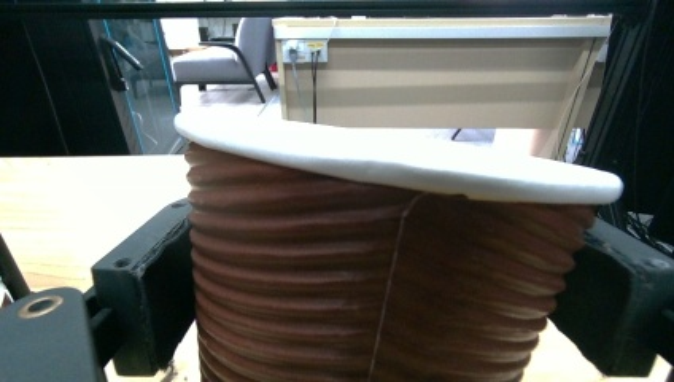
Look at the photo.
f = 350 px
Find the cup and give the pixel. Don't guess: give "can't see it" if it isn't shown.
column 382, row 263
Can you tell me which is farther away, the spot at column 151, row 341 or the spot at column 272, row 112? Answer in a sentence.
Of the spot at column 151, row 341 and the spot at column 272, row 112, the more remote from the camera is the spot at column 272, row 112.
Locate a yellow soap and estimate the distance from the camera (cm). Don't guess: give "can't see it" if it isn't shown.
can't see it
